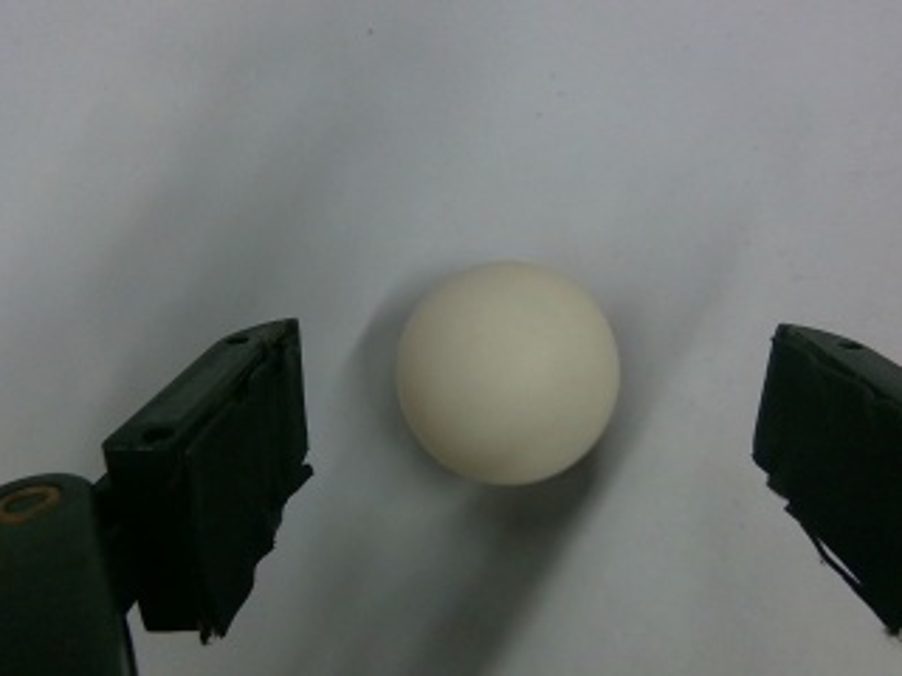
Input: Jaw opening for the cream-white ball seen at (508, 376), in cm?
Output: 3.7 centimetres, roughly.
